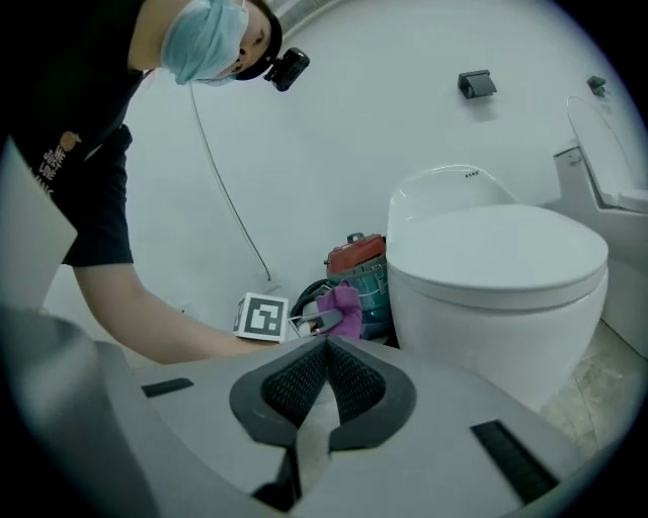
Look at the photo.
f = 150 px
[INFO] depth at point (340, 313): 302 mm
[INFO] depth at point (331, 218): 1033 mm
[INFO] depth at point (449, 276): 119 mm
